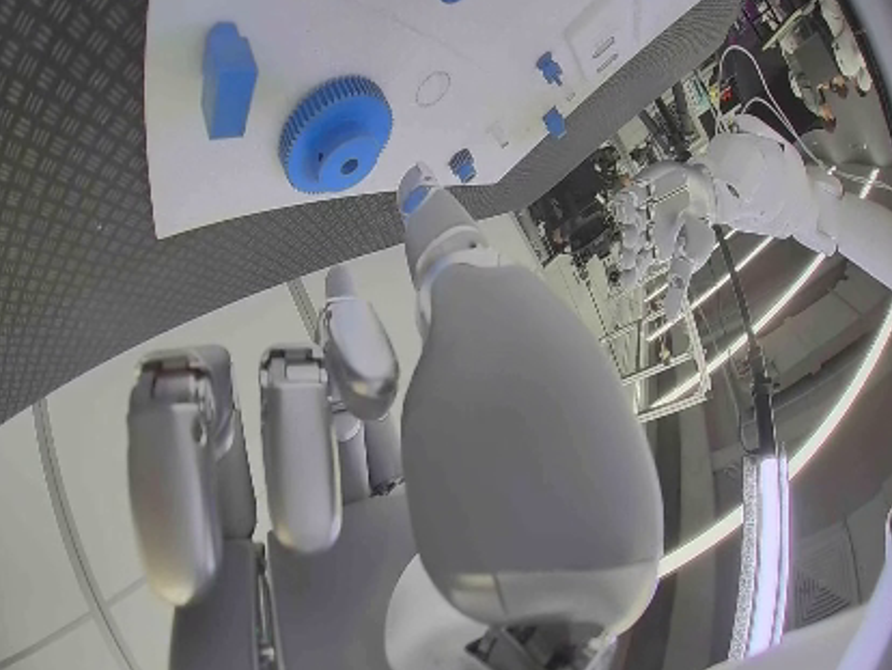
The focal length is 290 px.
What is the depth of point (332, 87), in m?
0.116
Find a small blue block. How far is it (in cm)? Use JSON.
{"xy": [231, 72], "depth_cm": 6.1}
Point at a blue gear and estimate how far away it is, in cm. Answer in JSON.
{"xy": [341, 128], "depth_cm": 12.8}
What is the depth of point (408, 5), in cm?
9.8
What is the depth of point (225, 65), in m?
0.060
